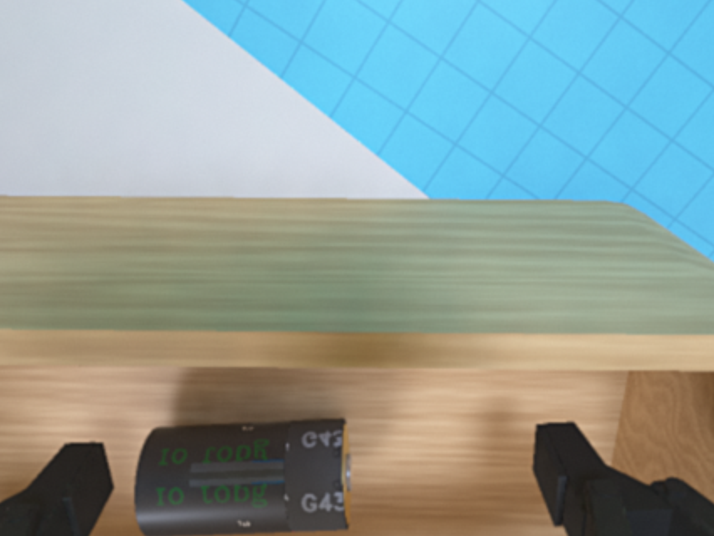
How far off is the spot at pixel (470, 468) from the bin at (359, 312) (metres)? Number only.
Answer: 0.125
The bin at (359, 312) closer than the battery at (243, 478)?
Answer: yes
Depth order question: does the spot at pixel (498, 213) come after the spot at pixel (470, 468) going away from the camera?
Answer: no
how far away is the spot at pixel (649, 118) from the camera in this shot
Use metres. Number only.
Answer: 0.166
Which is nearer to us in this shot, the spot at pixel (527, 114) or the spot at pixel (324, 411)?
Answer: spot at pixel (527, 114)
